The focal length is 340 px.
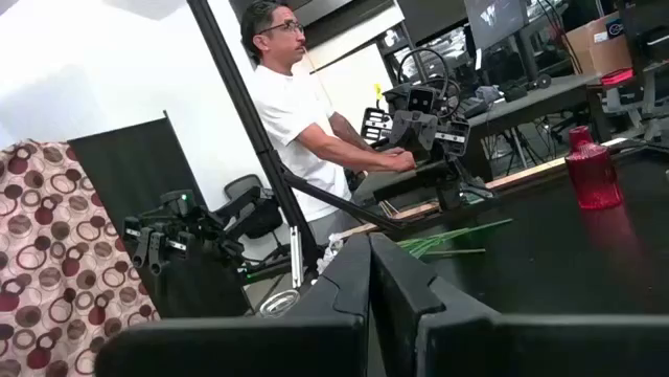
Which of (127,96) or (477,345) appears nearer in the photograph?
(477,345)

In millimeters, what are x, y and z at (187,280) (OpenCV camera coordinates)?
(-1071, 631, 2348)

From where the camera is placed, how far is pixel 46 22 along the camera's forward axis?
98.99 inches

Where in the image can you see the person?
(304, 116)

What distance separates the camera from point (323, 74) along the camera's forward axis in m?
3.497

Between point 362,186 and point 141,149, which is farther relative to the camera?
point 141,149

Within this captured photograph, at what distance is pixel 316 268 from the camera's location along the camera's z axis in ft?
2.533

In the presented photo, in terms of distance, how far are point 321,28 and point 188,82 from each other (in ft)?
5.079

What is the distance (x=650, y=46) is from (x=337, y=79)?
239.8 cm

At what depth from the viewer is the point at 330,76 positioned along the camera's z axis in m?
3.477

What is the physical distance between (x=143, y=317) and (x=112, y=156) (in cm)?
103.0

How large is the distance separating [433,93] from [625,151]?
413mm

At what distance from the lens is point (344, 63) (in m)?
3.425

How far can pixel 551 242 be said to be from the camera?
0.491 meters

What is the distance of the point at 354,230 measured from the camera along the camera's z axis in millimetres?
906

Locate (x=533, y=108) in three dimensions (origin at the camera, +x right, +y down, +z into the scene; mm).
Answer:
(567, -239, 995)

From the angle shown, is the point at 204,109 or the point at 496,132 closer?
the point at 496,132

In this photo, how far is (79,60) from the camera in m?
2.583
